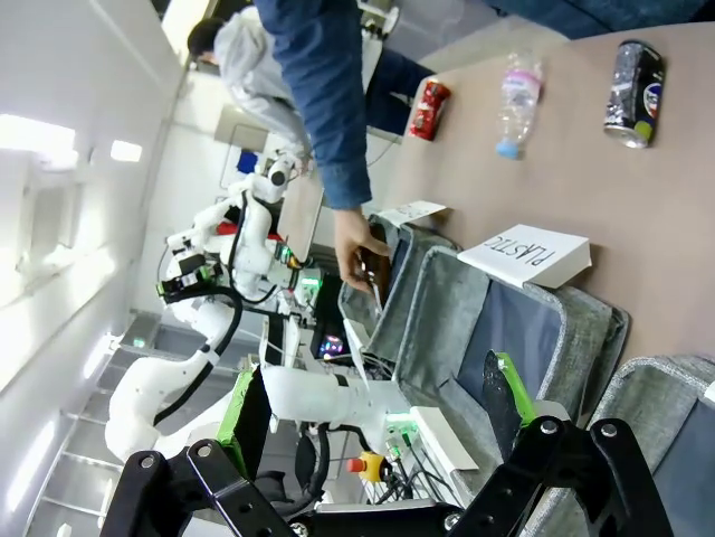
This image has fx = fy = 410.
The red can at (430, 109) lies at roughly 0.78 meters from the camera.
In terms of distance to the camera, between pixel (85, 30) and pixel (165, 185) the larger belongs to pixel (165, 185).
The depth of pixel (193, 107) exceeds that of pixel (88, 331) by 1.69 meters.
Taking pixel (690, 125) as the reference, pixel (223, 179) is farther away by 5.57 meters.
Pixel (73, 266) has a depth from the camera of 3.10 meters.
The estimated distance from pixel (88, 331) to the red can at (430, 109) is 4.49 meters.
